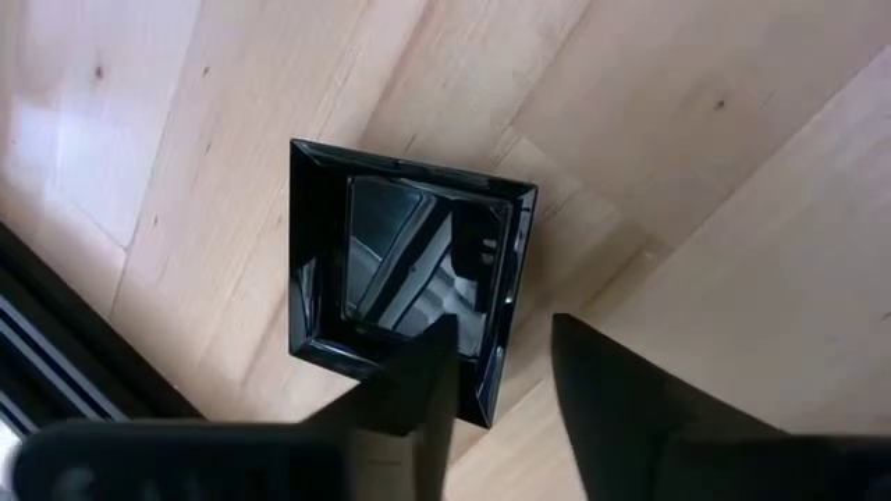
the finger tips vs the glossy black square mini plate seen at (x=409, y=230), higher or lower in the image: Lower.
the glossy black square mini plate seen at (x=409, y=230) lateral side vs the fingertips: Left.
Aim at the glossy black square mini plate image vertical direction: Up.
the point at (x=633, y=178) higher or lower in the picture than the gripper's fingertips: Higher.
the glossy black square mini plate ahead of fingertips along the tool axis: 12 millimeters.
